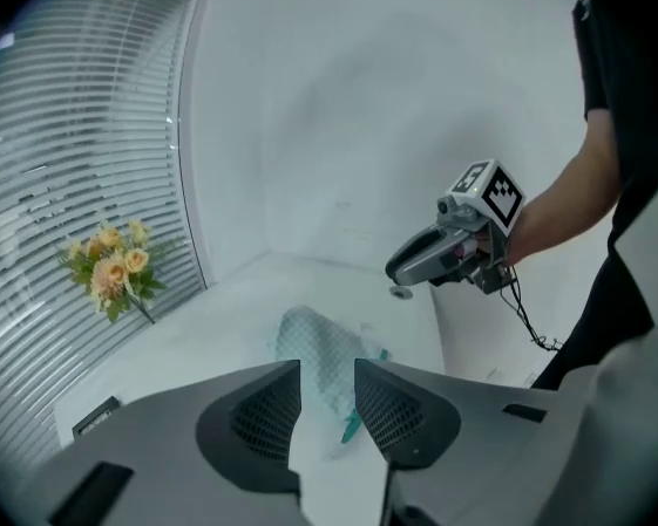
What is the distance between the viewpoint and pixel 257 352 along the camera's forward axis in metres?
0.29

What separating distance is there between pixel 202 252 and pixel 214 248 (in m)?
0.04

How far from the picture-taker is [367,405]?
0.08m

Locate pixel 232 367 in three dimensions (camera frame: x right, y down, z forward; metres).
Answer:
(-0.169, 0.180, 0.257)

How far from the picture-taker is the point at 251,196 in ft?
1.94

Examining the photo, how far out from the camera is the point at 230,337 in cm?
31.6

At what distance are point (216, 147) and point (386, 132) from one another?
482 mm

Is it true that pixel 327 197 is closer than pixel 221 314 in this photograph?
No

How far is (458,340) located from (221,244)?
912 millimetres

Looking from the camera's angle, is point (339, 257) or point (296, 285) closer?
point (296, 285)

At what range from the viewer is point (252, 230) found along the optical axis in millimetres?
632

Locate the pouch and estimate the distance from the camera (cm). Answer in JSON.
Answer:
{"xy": [314, 350], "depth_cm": 25.9}

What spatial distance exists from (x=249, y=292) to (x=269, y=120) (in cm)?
59.6

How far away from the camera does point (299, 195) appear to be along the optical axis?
2.013 ft

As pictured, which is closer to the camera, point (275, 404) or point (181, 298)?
point (275, 404)

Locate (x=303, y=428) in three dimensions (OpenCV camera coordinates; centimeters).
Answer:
(-3.6, 22.0, 18.0)

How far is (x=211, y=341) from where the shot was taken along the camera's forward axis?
30.1 cm

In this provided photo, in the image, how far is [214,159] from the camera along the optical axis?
1.369 feet
